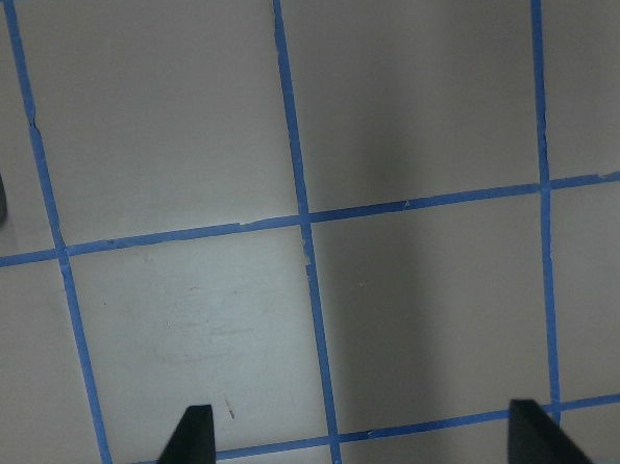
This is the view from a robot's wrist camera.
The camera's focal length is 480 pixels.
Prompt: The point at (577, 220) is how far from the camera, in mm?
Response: 475 mm

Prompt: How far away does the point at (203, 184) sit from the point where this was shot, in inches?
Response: 18.3 in

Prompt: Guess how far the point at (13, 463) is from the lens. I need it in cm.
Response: 50.5 cm

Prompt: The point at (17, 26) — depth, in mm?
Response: 442 mm

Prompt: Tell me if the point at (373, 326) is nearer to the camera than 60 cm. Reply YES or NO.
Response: YES

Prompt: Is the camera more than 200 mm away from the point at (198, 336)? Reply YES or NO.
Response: YES

